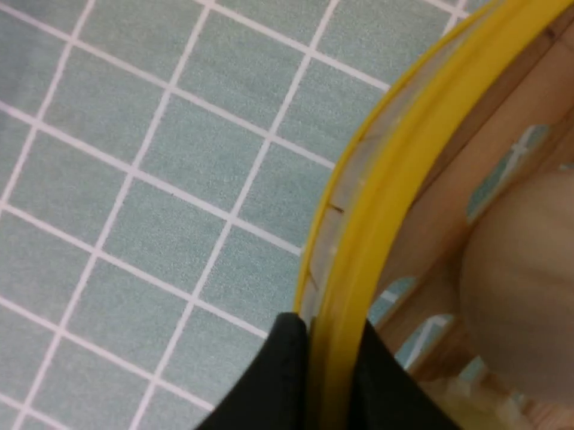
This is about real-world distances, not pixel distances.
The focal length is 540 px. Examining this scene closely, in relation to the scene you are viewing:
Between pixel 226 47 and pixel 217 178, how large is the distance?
55 millimetres

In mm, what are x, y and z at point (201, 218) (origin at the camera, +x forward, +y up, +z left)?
(231, -1, 36)

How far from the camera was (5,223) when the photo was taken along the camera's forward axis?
0.785 feet

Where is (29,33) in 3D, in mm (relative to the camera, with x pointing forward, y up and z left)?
(238, 78, 110)

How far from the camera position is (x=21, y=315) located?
0.787 ft

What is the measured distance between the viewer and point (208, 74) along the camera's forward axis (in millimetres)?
230

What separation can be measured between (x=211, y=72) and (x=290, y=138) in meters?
0.04

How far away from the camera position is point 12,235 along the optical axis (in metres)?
0.24

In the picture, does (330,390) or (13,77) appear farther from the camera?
(13,77)

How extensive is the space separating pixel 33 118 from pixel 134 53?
0.169ft

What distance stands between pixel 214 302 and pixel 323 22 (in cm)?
12.6

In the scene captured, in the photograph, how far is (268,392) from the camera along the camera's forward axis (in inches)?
3.26

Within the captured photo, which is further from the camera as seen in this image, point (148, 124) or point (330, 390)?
point (148, 124)

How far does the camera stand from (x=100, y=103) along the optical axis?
235mm

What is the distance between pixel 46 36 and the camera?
237mm

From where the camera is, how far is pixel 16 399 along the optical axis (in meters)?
0.24

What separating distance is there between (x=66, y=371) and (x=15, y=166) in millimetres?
91

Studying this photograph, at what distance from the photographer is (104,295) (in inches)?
9.27

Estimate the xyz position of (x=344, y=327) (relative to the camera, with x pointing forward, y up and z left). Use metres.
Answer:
(0.086, -0.018, -0.009)
